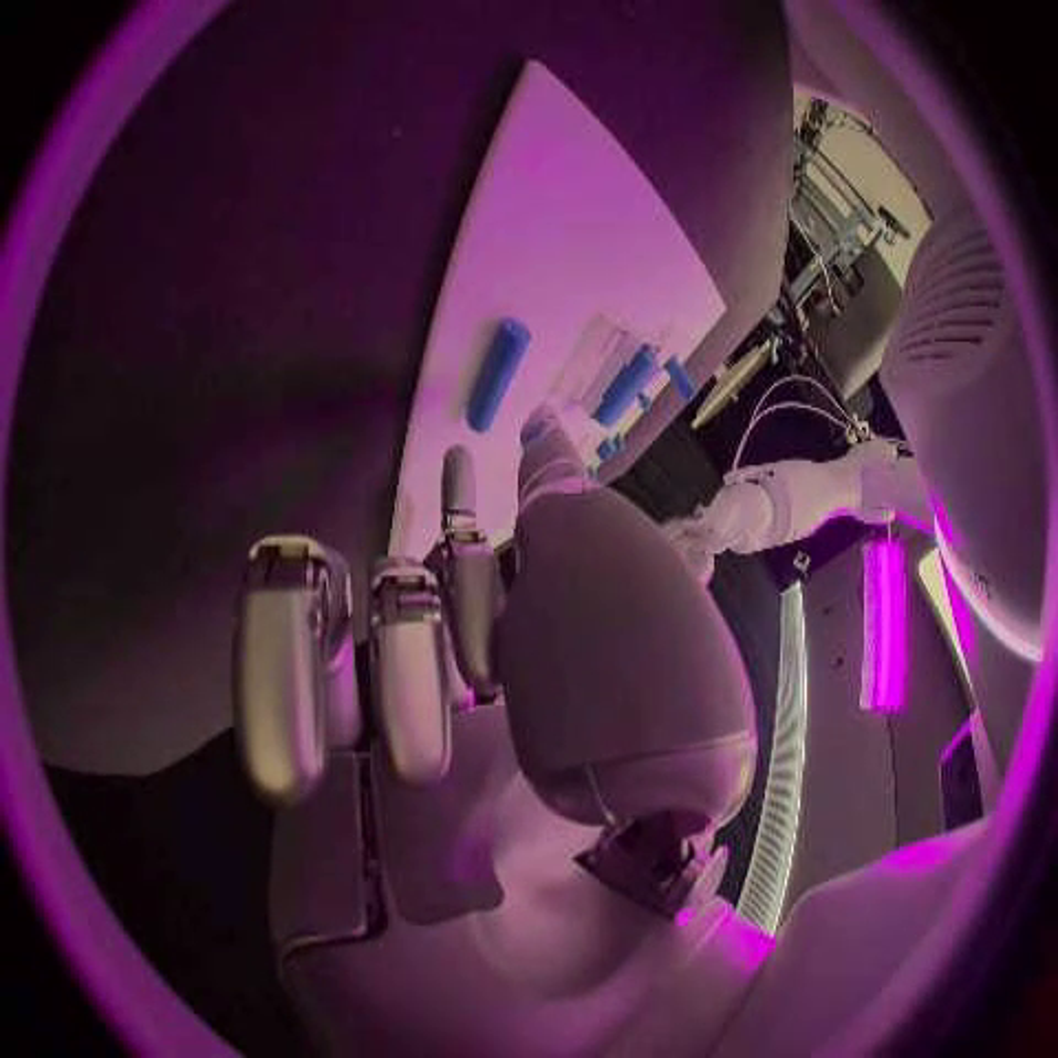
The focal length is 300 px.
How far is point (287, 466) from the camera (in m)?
0.101
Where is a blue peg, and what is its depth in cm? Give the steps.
Pixel: (499, 371)
Edge pixels: (472, 426), (518, 323)
Size in pixels = sqrt((518 - 472)^2 + (426 - 323)^2) = 113 px
Physical size ≈ 4.8 cm
Depth = focal length * physical size / size in pixels = 300 * 4.8 / 113 = 12.7 cm
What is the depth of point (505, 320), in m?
0.115
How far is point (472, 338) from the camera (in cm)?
11.8
